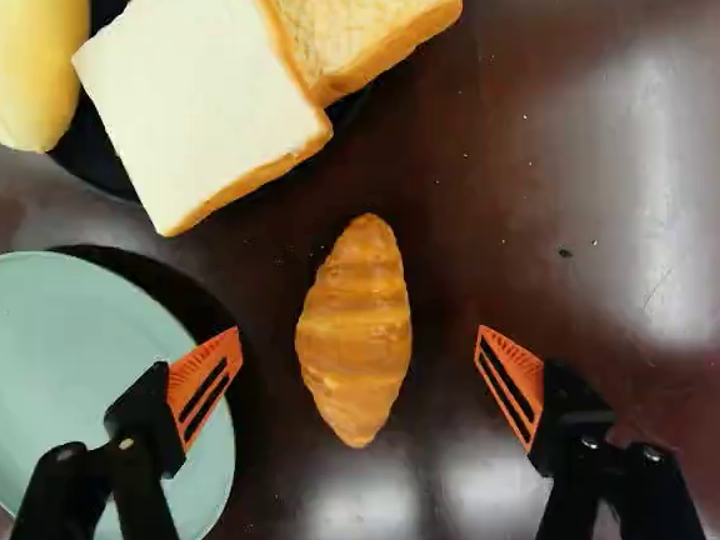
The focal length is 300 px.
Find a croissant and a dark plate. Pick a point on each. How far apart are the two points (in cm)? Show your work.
Croissant: at (353, 329), depth ~ 15.5 cm
Dark plate: at (84, 151), depth ~ 18.4 cm
Gap across the image ~ 19.9 cm
Depth gap = 18.4 - 15.5 = 2.9 cm
Straight-line distance = sqrt(gap across the image**2 + depth gap**2) = sqrt(19.9**2 + 2.9**2) = 20.1 cm
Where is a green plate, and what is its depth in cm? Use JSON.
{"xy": [50, 335], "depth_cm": 21.6}
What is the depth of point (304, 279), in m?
0.197
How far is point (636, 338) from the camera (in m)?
0.183
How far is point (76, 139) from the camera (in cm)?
18.3
